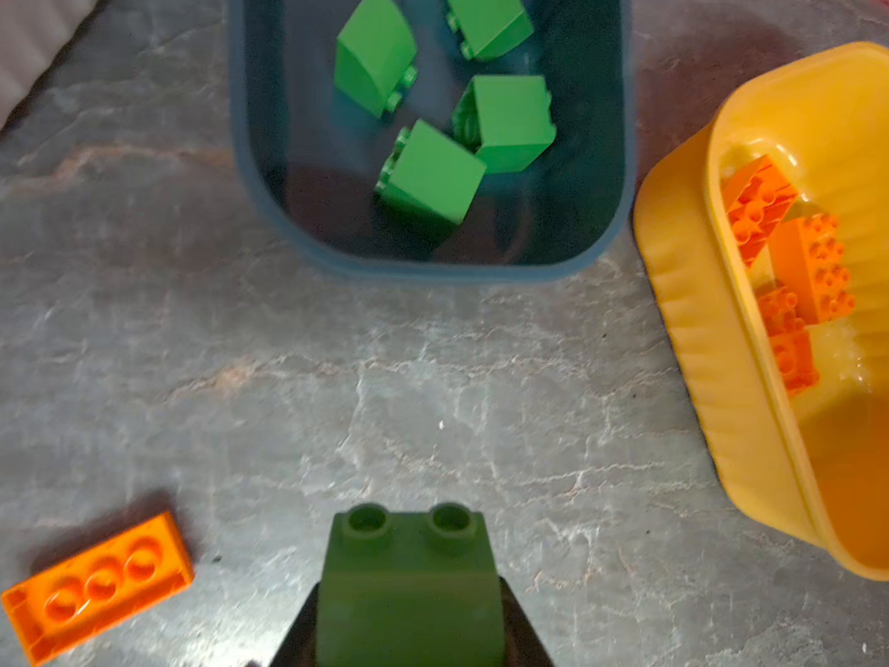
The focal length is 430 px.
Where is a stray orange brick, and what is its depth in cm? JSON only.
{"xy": [133, 571], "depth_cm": 18.4}
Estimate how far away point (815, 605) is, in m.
0.285
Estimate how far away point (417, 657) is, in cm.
7.1
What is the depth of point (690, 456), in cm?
26.6
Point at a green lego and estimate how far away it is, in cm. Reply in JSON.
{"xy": [410, 618], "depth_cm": 7.2}
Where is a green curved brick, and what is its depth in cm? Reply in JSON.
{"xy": [377, 49], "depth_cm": 19.7}
